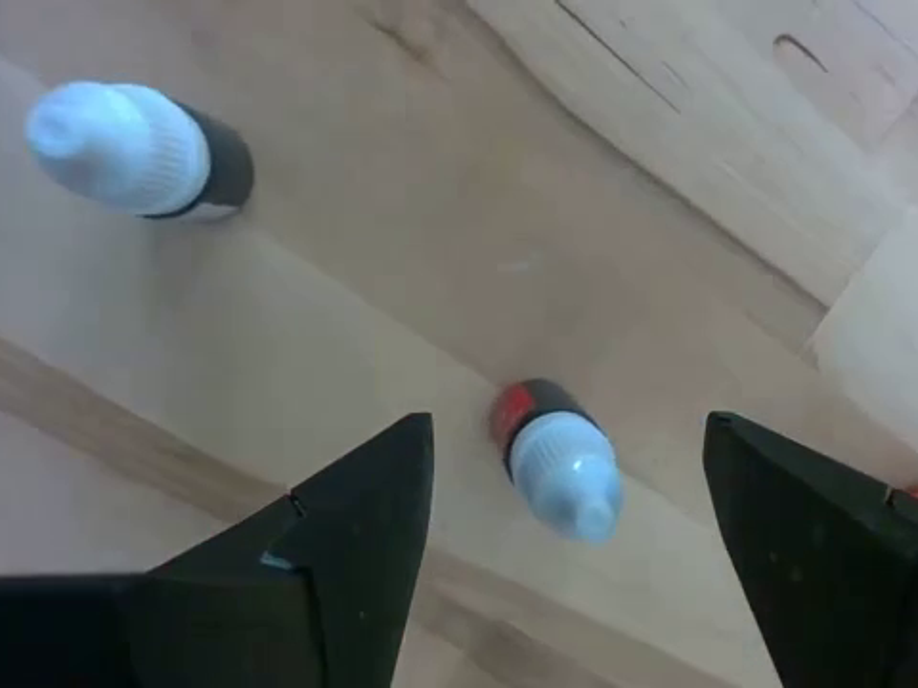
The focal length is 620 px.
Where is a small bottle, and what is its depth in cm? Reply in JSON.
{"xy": [131, 150], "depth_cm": 7.8}
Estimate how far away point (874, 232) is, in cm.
14.6
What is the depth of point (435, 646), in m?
0.146
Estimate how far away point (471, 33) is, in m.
0.124
